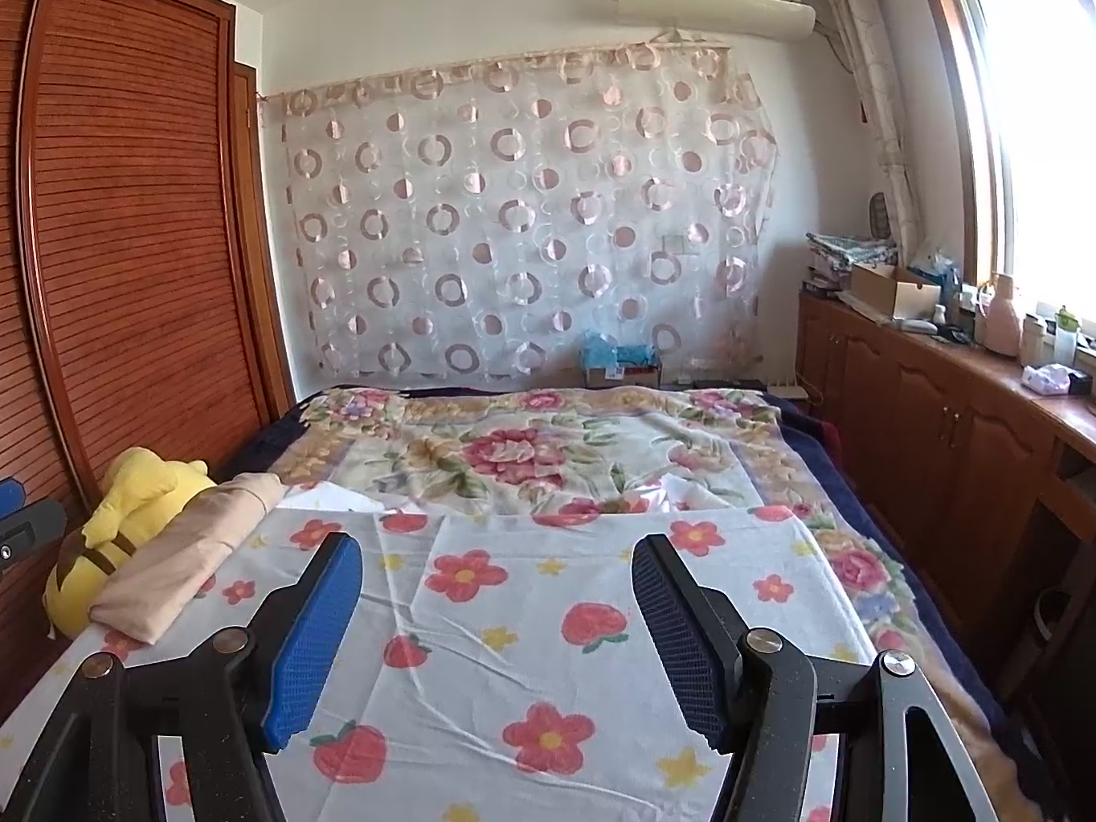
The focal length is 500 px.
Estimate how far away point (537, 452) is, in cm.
126.4
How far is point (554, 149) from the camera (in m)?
1.859
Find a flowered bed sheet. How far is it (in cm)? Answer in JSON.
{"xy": [556, 455], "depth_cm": 124.7}
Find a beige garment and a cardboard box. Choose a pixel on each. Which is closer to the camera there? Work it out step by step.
Beige garment: pixel (141, 600), depth ~ 41.1 cm
Cardboard box: pixel (641, 372), depth ~ 195.0 cm
Comparison: 41.1 < 195.0
Answer: beige garment
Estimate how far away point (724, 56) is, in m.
1.555
